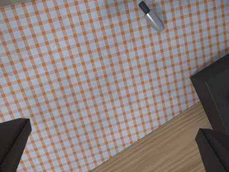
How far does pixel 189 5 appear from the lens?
0.576 feet

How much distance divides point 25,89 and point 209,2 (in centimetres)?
19.4

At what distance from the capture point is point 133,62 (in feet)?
0.58

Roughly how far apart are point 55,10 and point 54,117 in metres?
0.10

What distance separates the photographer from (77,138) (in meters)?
0.18

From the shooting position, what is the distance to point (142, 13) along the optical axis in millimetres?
168

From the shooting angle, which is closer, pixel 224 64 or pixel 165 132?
pixel 224 64

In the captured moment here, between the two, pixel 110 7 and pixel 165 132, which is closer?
pixel 110 7

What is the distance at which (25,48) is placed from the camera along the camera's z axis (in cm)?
15.4

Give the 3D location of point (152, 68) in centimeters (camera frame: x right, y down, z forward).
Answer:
(3.8, -1.7, 18.2)

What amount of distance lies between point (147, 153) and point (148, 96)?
6.5cm

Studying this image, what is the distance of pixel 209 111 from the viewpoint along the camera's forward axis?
19.1 centimetres

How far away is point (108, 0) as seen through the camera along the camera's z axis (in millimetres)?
160

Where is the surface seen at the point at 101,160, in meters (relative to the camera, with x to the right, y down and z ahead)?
(-0.014, 0.080, 0.192)

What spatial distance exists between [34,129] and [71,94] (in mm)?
50

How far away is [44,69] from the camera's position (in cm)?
16.1
